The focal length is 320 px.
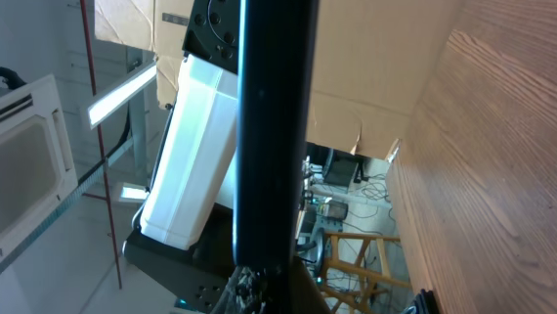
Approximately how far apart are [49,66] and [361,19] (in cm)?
326.8

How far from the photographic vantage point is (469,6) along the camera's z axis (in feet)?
2.029

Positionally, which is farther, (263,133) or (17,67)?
(17,67)

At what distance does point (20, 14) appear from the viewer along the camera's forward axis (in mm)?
2539

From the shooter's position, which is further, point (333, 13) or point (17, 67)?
point (17, 67)

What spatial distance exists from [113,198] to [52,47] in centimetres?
200.2

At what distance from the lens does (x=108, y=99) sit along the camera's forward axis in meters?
2.750

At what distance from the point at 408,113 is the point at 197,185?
2.173 feet

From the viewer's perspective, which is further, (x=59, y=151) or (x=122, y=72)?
(x=122, y=72)

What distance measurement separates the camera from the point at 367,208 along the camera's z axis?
350.7cm

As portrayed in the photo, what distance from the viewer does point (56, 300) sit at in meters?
3.838

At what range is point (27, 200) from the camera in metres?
2.218

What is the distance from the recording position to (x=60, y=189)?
2542mm

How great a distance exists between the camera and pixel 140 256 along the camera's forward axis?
0.294 m

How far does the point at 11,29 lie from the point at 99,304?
11.830 feet

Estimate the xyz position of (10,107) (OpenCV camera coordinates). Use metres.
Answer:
(-1.620, -0.302, 1.900)

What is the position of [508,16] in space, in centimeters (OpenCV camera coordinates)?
(36.5, -22.3, 49.0)

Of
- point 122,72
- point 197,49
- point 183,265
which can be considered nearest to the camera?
point 197,49

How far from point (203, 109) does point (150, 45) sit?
25.17 inches

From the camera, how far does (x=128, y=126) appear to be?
157.50 inches

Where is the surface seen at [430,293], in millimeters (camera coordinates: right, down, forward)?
(252, 227, 527)

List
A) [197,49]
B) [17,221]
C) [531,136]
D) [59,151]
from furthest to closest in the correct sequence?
[59,151], [17,221], [531,136], [197,49]

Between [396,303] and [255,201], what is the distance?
2.619 meters
